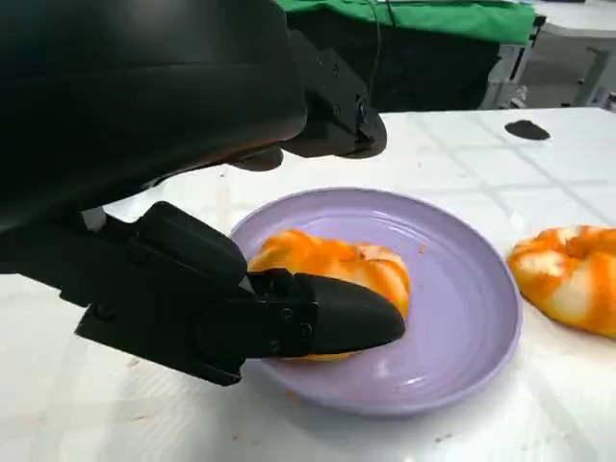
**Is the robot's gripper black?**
Yes, it's black.

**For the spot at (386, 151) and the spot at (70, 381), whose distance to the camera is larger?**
spot at (386, 151)

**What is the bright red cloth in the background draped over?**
The cloth is green, not red.

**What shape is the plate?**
Round.

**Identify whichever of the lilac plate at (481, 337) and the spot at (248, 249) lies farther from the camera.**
spot at (248, 249)

